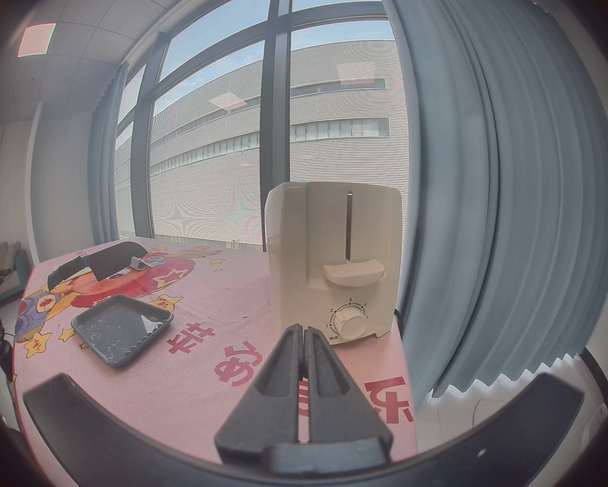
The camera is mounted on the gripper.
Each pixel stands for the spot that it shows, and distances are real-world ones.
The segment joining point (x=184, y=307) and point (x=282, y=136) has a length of 706 mm.
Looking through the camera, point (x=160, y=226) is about 1162 mm away.
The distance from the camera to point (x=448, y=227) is 368 mm.
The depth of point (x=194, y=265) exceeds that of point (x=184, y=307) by 153 mm.
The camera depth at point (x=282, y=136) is 658 mm.
